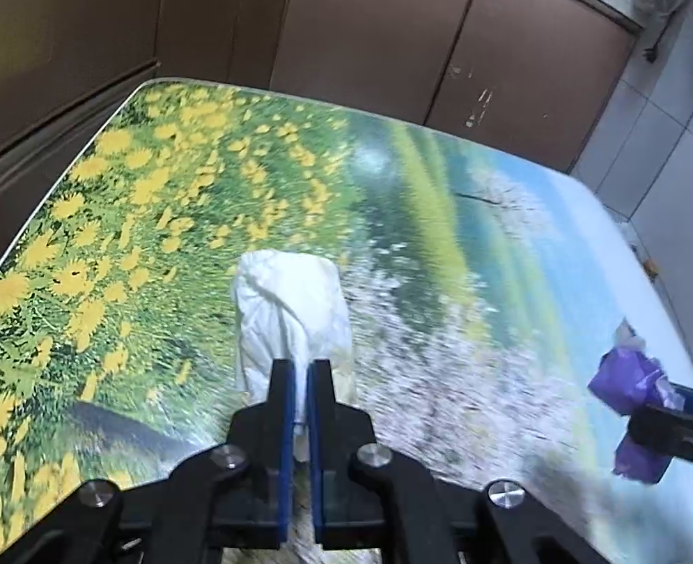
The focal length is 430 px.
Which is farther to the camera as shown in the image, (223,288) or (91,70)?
(91,70)

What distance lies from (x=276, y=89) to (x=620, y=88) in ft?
3.161

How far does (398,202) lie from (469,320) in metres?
0.123

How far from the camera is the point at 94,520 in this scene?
57 millimetres

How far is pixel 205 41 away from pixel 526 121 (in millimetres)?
846

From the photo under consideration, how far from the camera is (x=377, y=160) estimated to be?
390mm

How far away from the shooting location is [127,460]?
0.157 metres

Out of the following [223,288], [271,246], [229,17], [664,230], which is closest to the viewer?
[223,288]

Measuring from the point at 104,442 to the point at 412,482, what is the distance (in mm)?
150

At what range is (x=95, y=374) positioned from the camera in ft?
0.585

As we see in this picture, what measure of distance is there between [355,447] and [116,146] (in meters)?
0.324

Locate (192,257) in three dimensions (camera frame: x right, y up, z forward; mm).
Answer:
(-93, 14, 248)

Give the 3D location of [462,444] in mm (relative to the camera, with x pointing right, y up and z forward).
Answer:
(63, -86, 211)

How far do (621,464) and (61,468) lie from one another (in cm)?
25.0

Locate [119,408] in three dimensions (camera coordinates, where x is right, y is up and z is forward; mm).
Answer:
(-103, -60, 172)

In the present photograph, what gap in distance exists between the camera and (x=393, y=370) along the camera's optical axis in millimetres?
234

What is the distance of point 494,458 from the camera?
210 millimetres

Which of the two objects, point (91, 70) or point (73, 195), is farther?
point (91, 70)

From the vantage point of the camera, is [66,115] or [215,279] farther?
[66,115]

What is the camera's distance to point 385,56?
0.999 m

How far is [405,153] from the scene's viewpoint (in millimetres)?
418

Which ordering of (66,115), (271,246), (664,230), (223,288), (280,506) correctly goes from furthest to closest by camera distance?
(664,230) > (66,115) > (271,246) > (223,288) > (280,506)

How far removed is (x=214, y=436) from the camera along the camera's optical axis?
179 millimetres
